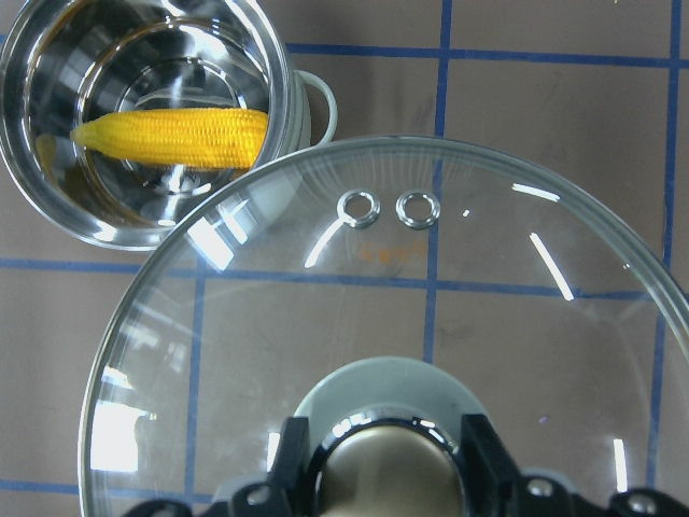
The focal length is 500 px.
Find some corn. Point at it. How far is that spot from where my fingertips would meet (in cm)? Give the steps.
Where the fingertips would meet: at (384, 442), depth ~ 16.0 cm
Corn: at (197, 137), depth ~ 42.7 cm
Ahead = object depth - fingertip depth = 42.7 - 16.0 = 26.7 cm
Right of the fingertips ~ -14.2 cm
Down from the fingertips ~ -16.1 cm
Distance = sqrt(ahead**2 + right**2 + down**2) = sqrt(26.7**2 + (-14.2)**2 + (-16.1)**2) = 34.3 cm
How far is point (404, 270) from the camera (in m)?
0.497
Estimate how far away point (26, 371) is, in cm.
53.0
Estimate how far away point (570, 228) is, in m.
0.224
